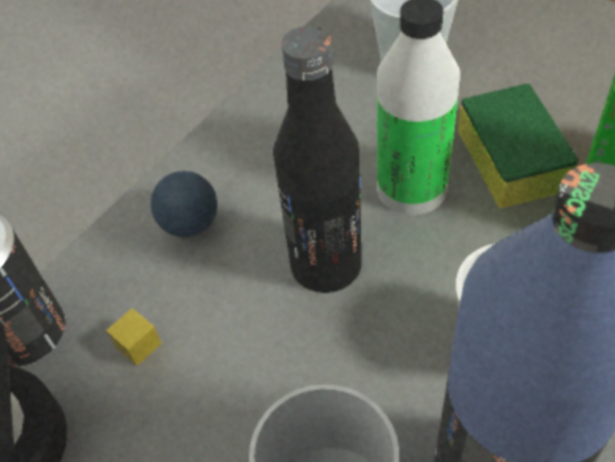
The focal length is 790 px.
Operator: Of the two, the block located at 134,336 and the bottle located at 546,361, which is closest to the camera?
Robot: the bottle
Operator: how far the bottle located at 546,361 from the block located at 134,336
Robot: 14.1 inches
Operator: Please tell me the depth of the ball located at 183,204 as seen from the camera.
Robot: 25.2 inches
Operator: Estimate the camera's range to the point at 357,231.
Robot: 23.5 inches
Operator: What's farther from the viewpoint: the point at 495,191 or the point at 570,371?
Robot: the point at 495,191
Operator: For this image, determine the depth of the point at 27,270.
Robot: 22.1 inches
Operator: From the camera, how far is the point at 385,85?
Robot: 23.0 inches
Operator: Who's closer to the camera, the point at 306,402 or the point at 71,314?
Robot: the point at 306,402
